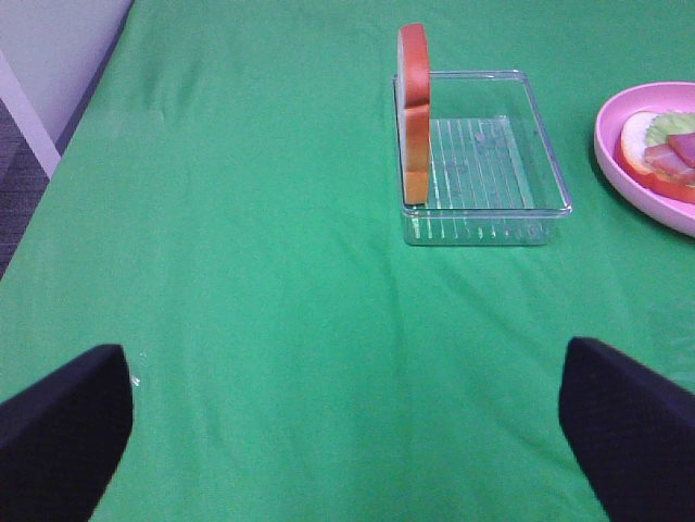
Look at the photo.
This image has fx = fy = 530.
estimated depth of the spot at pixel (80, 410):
99 mm
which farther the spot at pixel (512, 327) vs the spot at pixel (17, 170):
the spot at pixel (17, 170)
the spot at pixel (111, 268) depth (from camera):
448 mm
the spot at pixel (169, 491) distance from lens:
337 mm
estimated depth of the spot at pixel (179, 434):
359 mm
